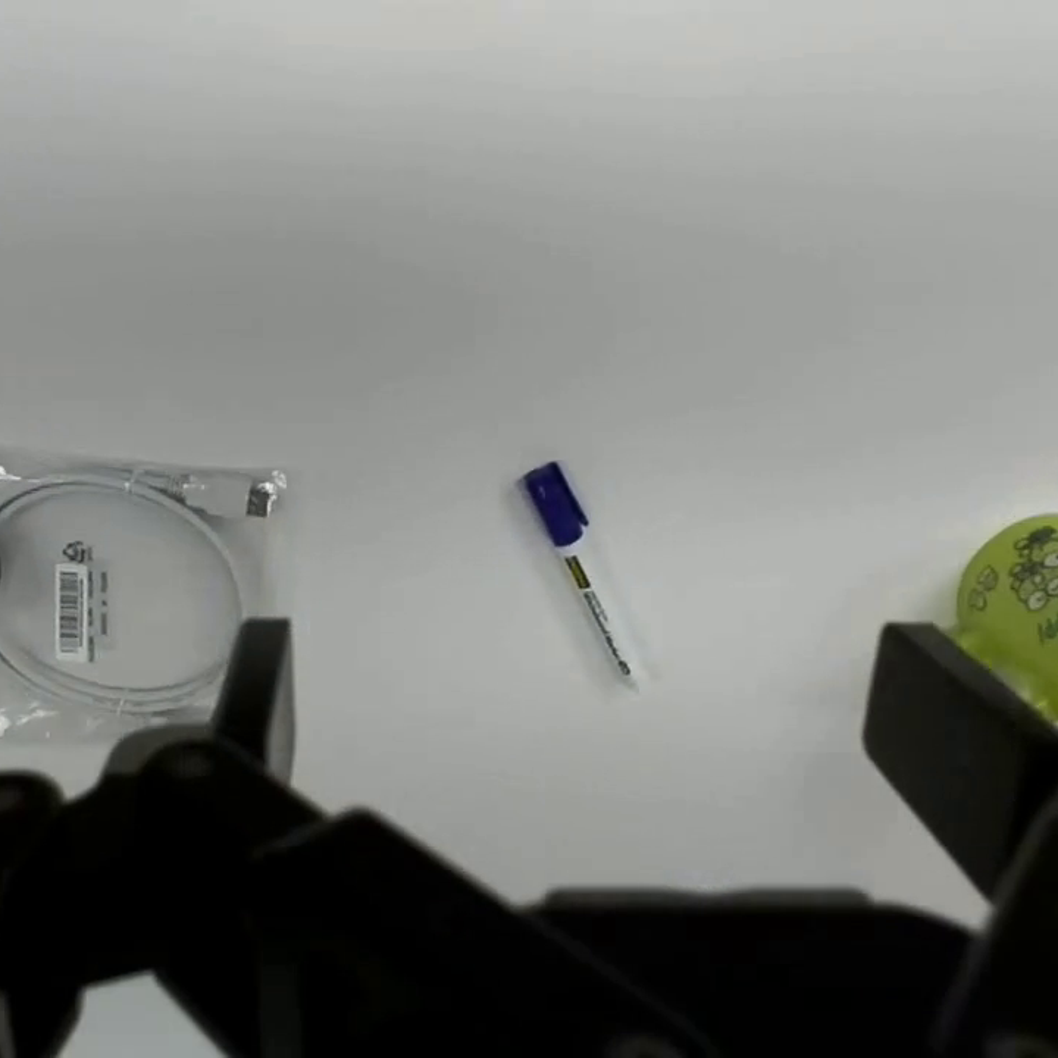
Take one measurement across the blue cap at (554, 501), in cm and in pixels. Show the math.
Physical size ~ 4.0 cm
Opposite edges: (538, 469), (575, 541)
Apparent size = sqrt((575 - 538)**2 + (541 - 469)**2) = 81 px
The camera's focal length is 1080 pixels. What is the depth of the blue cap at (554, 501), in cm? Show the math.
Distance from the camera = focal length * physical size / apparent size = 1080 * 4.0 / 81 = 53.3 cm
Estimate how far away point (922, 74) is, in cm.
45.9
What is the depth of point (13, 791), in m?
0.108
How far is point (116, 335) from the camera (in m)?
0.480
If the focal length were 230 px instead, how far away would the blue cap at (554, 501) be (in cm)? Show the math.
Distance from the camera = focal length * physical size / apparent size = 230 * 4.0 / 81 = 11.4 cm
